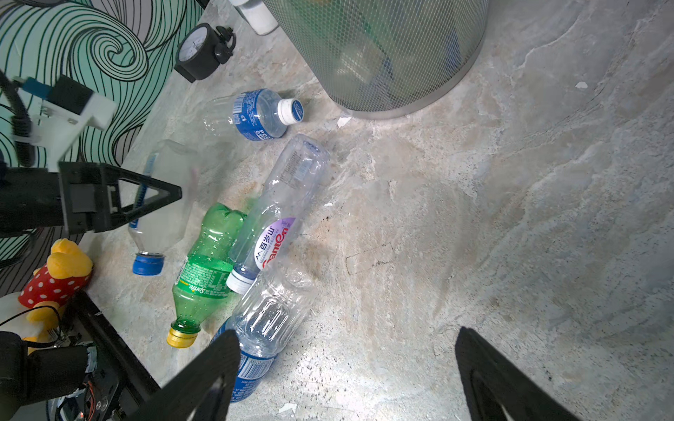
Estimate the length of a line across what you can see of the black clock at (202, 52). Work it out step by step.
True size: about 13.5 cm
Edge pixels: (182, 76), (225, 27)
Apparent size = sqrt((225 - 182)^2 + (76 - 27)^2) = 65 px
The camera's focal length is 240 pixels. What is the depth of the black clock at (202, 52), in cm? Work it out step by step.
Depth = focal length * true size / apparent size = 240 * 13.5 / 65 = 49.8 cm
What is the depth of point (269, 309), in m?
0.22
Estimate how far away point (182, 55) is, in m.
0.51
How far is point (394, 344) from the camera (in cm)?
21.9
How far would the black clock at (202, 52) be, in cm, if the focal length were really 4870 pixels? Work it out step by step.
Depth = focal length * true size / apparent size = 4870 * 13.5 / 65 = 1011.5 cm
